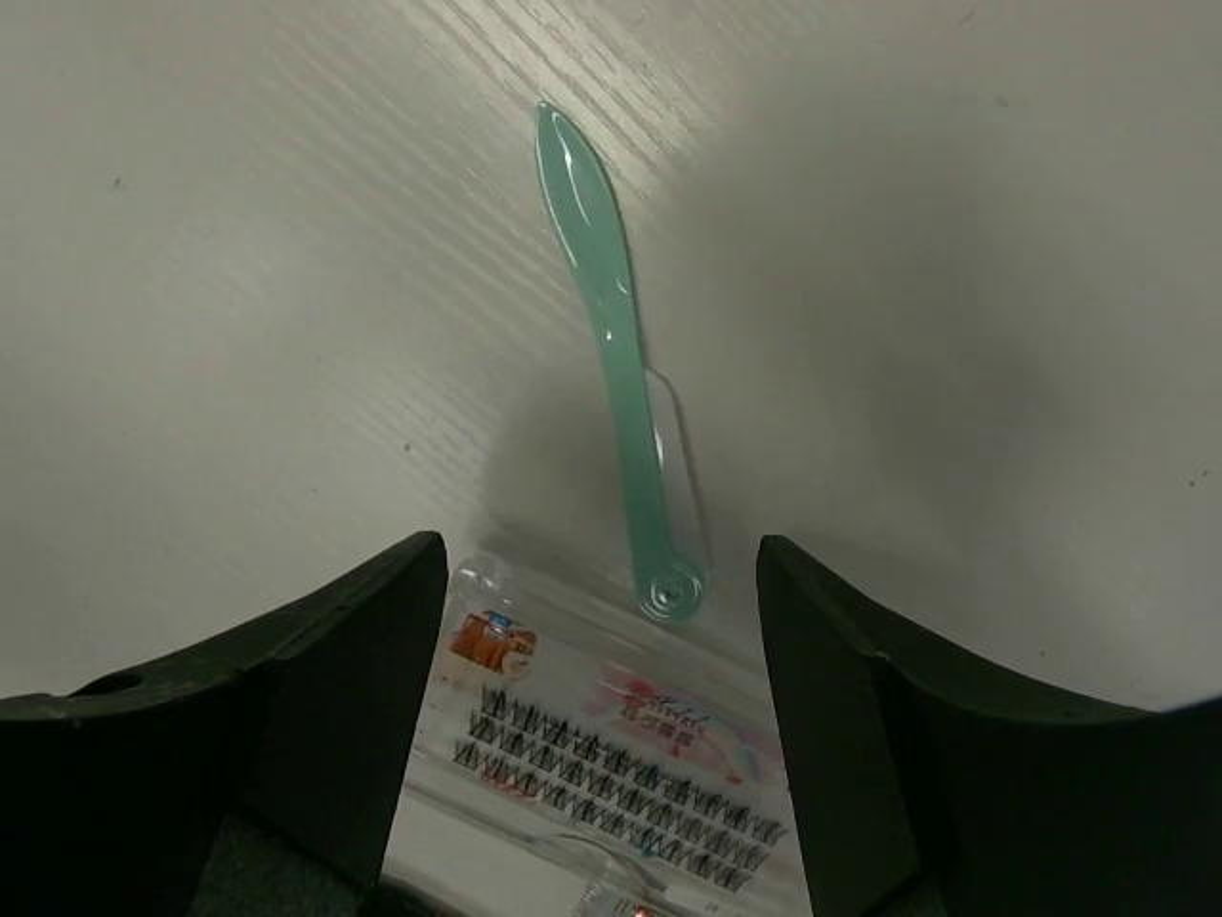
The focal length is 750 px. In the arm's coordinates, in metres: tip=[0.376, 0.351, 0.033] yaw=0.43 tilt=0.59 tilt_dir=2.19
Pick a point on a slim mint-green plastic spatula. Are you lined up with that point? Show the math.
Slim mint-green plastic spatula: at (669, 574)
Spot straight below the gripper: (607, 528)
Gap right in the picture ≈ 0.013 m
Gap up in the picture ≈ -0.010 m
Picture right, in the arm's axes = (cos(yaw), sin(yaw)) = (cos(0.43), sin(0.43)) = (0.909, 0.417)
Picture up, in the arm's axes = (-sin(yaw), cos(yaw)) = (-0.417, 0.909)
Move = gap right × picture right + gap up × picture up = 0.013 × (0.909, 0.417) + (-0.010) × (-0.417, 0.909) = (0.016, -0.004) m
Goal = tip + move = (0.376, 0.351) + (0.016, -0.004) = (0.392, 0.347) m
Distance to move = √(0.016² + (-0.004)²) = 0.016 m
Lined up (within 0.02 m)? 0.016 < 0.02, so yes
